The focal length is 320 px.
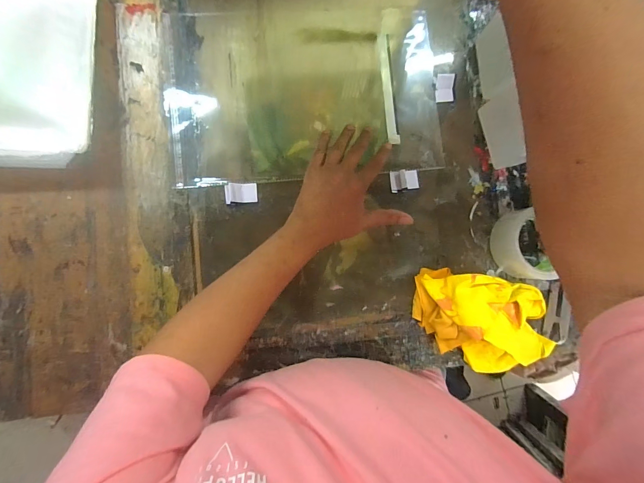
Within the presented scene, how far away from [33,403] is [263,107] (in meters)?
0.488

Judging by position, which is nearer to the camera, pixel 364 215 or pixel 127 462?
pixel 127 462

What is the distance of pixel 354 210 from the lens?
0.413 metres

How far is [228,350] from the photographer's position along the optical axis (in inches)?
13.87

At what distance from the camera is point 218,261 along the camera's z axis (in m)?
0.441

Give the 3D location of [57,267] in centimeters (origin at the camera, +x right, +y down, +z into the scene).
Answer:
(-34.4, 3.4, 42.0)

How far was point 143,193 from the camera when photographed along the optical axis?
43.7cm

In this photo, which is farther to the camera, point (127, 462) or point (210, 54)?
point (210, 54)

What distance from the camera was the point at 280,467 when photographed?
224 mm

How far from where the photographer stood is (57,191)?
0.430 meters

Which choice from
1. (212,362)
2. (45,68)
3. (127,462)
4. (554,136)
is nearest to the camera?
(554,136)

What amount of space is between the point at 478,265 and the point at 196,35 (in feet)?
1.699

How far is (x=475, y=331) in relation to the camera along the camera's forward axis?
16.14 inches

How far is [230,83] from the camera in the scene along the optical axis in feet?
1.510

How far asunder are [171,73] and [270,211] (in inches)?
9.29

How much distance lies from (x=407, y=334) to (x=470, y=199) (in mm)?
216

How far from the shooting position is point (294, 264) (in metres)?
0.395

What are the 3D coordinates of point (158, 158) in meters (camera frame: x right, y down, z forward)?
(-0.223, -0.114, 0.441)

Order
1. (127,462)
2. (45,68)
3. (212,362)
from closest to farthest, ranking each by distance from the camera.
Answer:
(127,462) < (212,362) < (45,68)

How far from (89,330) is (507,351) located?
552 mm

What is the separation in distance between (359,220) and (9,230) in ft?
1.484

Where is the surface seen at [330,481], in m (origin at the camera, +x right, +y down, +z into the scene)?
(0.006, 0.164, 0.221)
